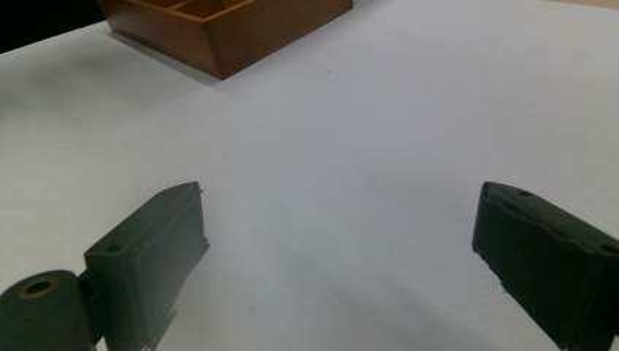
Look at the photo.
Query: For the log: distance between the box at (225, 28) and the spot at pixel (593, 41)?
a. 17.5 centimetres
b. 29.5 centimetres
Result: b. 29.5 centimetres
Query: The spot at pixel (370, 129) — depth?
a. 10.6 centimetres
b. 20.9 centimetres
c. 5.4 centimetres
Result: b. 20.9 centimetres
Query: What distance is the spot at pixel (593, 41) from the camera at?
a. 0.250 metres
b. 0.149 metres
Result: a. 0.250 metres
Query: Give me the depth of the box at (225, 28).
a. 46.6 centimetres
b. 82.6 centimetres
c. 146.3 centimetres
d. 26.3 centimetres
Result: d. 26.3 centimetres
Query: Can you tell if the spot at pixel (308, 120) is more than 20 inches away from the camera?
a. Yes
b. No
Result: b. No
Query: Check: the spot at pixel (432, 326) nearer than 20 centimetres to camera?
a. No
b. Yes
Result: b. Yes
